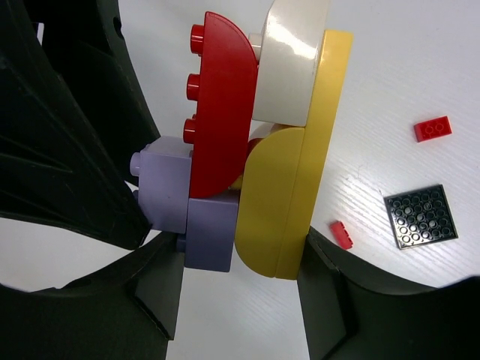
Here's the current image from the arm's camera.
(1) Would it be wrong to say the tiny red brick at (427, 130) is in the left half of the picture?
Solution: yes
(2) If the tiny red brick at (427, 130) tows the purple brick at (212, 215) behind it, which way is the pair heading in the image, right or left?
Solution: right
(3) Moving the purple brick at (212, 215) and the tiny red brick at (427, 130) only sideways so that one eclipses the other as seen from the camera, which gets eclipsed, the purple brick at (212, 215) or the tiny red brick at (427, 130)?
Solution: the tiny red brick
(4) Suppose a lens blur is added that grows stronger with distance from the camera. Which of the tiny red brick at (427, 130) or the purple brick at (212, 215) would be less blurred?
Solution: the purple brick
